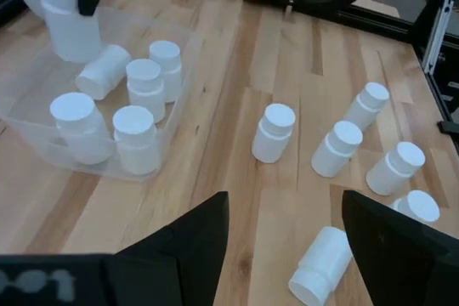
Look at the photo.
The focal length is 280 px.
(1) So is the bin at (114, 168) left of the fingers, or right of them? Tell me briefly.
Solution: It's left for the bin at (114, 168).
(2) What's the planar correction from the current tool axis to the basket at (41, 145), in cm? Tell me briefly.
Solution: The gripper should go 22.2 cm left and 2.4 cm down.
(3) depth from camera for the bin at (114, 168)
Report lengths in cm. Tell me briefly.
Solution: Depth: 28.7 cm.
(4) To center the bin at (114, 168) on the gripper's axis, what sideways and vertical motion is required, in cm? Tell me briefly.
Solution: Move 16.7 cm left and 5.5 cm down.
